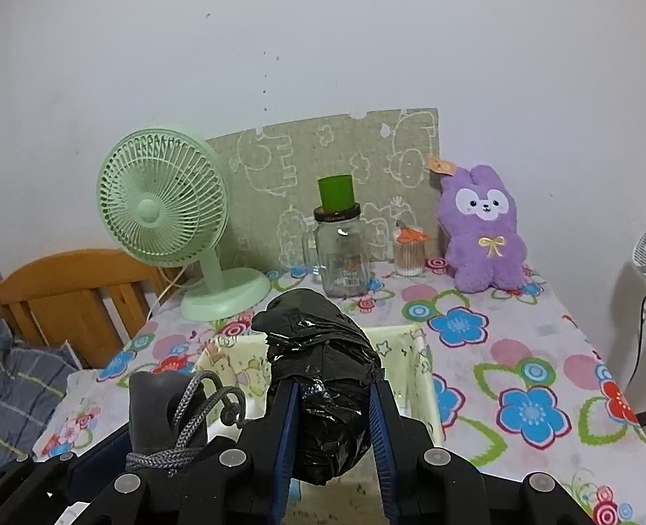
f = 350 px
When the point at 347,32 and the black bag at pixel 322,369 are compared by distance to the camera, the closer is the black bag at pixel 322,369.
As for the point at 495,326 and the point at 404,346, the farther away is the point at 495,326.
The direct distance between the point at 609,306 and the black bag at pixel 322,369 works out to 0.855 m.
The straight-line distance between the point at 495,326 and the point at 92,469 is 0.455 m.
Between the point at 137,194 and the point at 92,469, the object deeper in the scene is the point at 137,194.
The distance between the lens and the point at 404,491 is 0.064 m.
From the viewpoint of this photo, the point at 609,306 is 0.620 m away.
